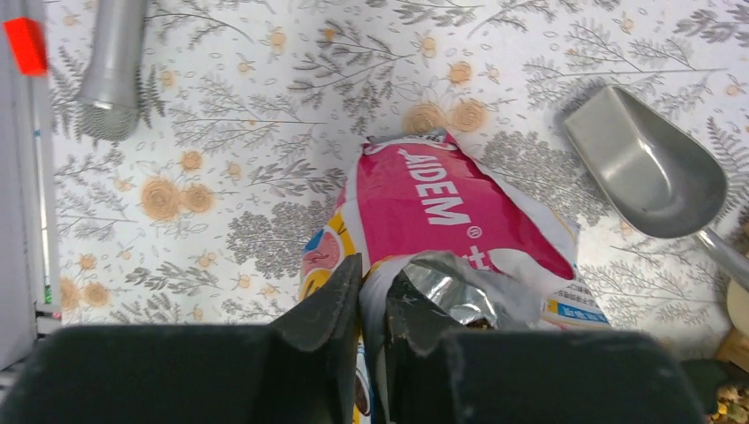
**How far left or right of the fingertips is the silver metal scoop seen at (659, 176)? In millimeters, please.**
258 to the right

**if the hand moves 300 mm straight ahead, does it still fall short of the silver metal scoop seen at (659, 176)
Yes or no?**
no

